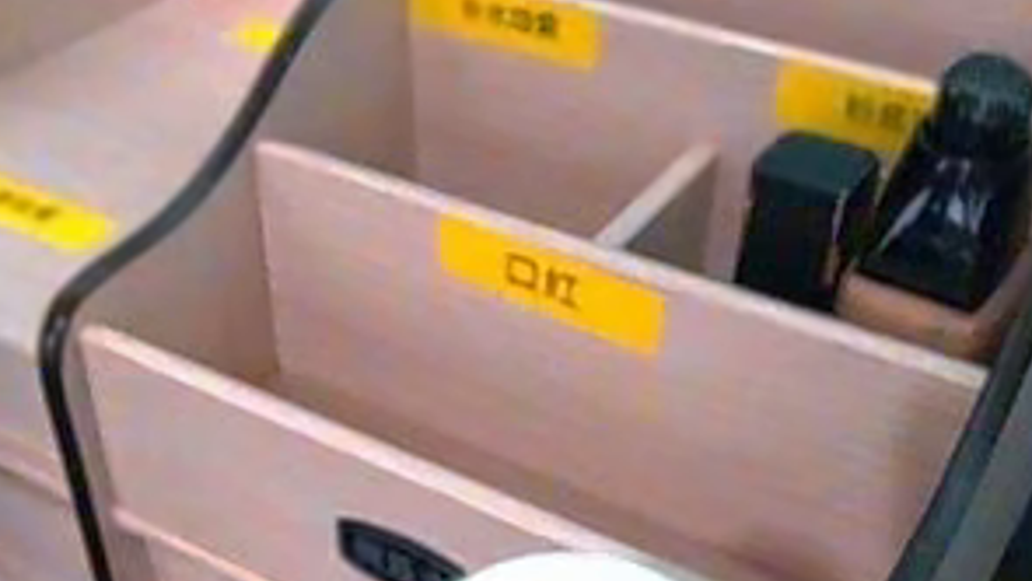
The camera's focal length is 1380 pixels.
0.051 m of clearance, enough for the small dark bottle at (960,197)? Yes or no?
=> yes
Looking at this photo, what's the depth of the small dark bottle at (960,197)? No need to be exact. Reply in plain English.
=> The depth of the small dark bottle at (960,197) is 0.24 m.
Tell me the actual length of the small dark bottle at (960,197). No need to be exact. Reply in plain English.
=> Measured end to end, the small dark bottle at (960,197) is approximately 0.04 m.
